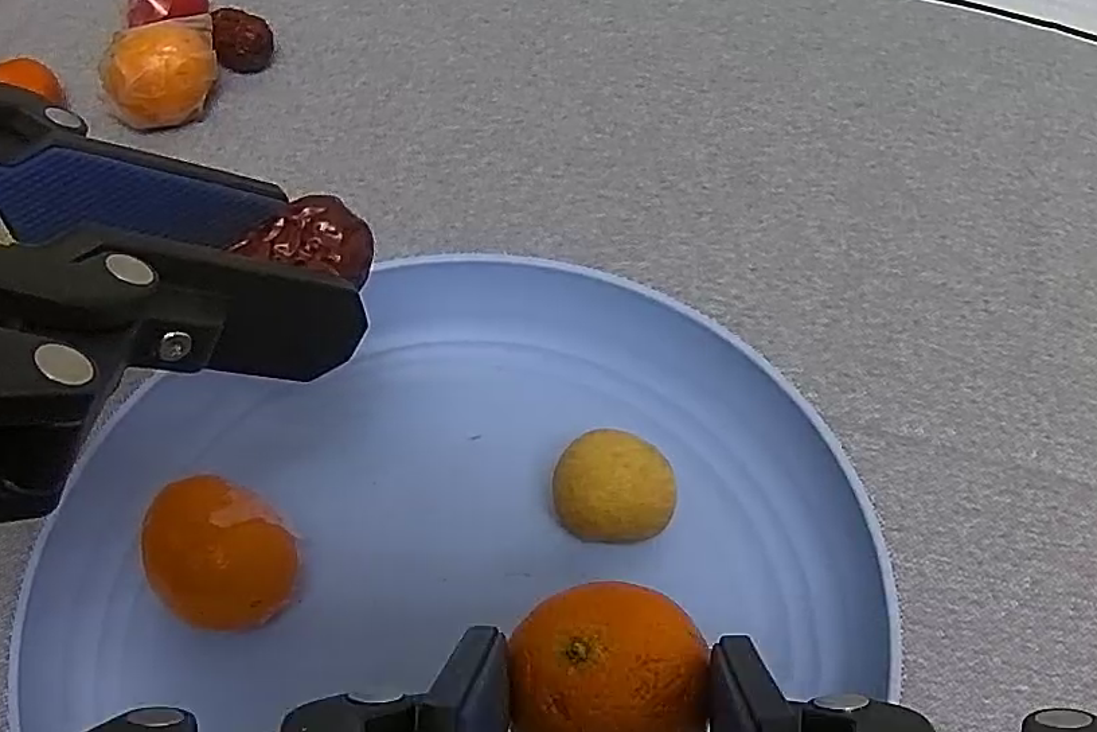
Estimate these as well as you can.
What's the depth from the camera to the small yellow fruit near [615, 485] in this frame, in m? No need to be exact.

0.23 m

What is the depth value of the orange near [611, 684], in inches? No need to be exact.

6 in

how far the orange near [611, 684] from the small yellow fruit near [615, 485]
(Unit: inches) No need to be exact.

3 in

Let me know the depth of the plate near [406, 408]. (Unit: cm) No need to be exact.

26 cm

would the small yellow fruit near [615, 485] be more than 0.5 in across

Yes

